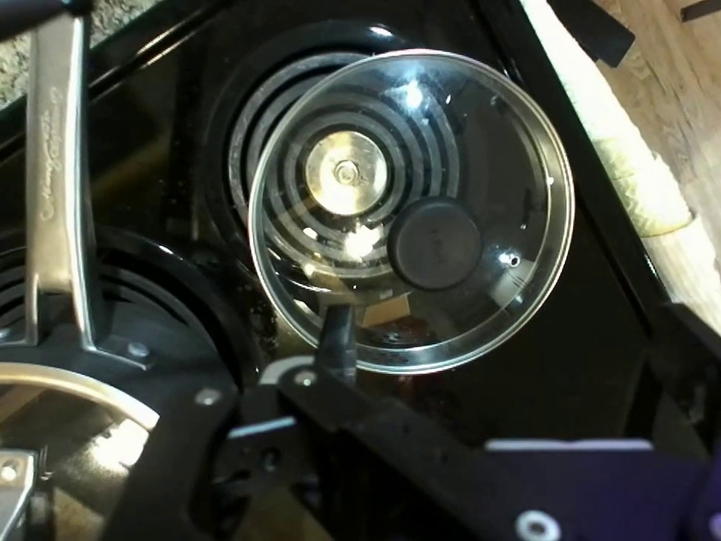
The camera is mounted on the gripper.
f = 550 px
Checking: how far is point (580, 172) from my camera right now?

The range from the camera to point (580, 172) is 14.6 inches.

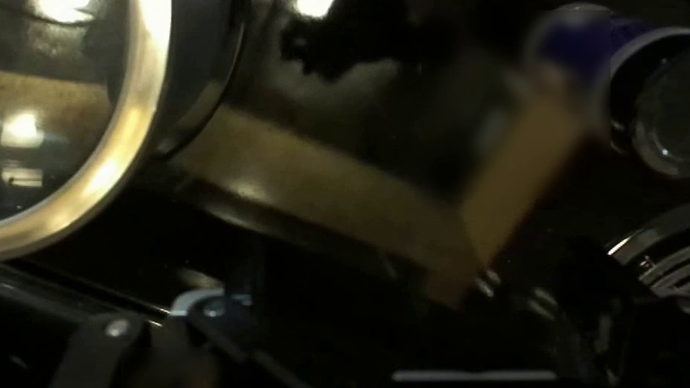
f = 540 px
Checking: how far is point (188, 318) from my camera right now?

The range from the camera to point (188, 318) is 4.3 inches.

